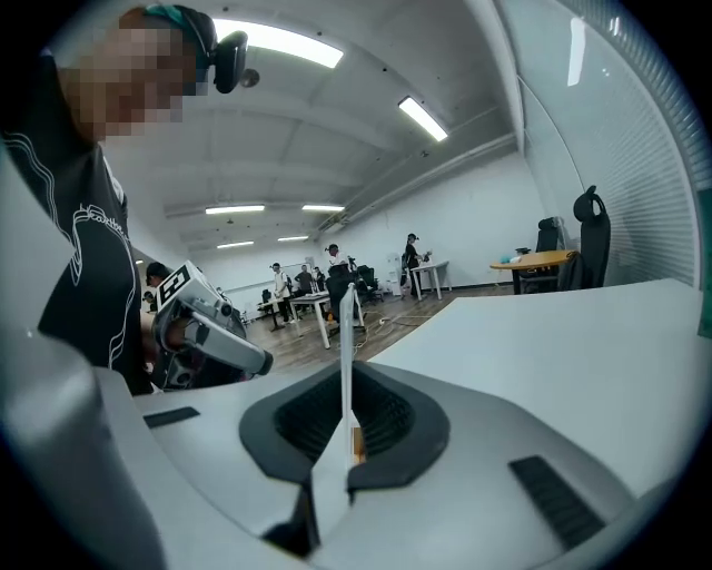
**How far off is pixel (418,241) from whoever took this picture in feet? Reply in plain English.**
Roughly 15.1 feet.

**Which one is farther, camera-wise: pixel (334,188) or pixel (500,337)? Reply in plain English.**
I think pixel (334,188).

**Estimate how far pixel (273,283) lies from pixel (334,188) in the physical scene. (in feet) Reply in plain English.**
Best guess: 13.5 feet.

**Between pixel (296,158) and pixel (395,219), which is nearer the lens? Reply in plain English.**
The closer one is pixel (296,158).

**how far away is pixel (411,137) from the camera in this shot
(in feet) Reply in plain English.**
I'd say 10.6 feet.

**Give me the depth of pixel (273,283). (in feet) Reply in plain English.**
That's 20.3 feet.

